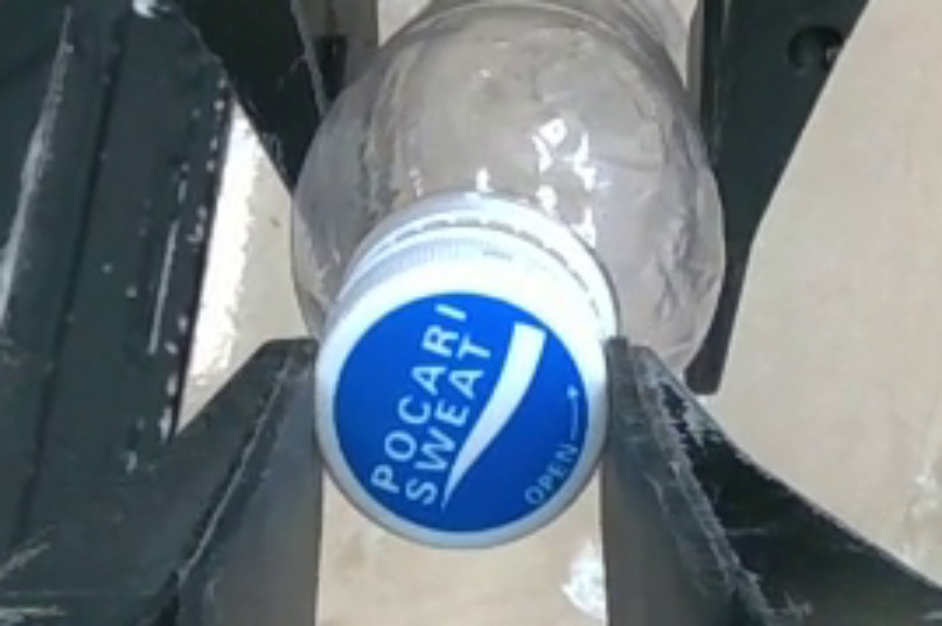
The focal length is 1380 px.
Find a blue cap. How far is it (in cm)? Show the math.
Location: (463, 344)
Edges: (446, 545), (481, 197)
Size in the image = sqrt((481 - 446)^2 + (545 - 197)^2) = 350 px
Actual size: about 3.5 cm
Depth = focal length * actual size / size in the image = 1380 * 3.5 / 350 = 13.8 cm
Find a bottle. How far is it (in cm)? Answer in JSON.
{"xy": [509, 211], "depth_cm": 14.5}
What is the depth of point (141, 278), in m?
0.469
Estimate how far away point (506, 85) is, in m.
0.176
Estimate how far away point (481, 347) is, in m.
0.131
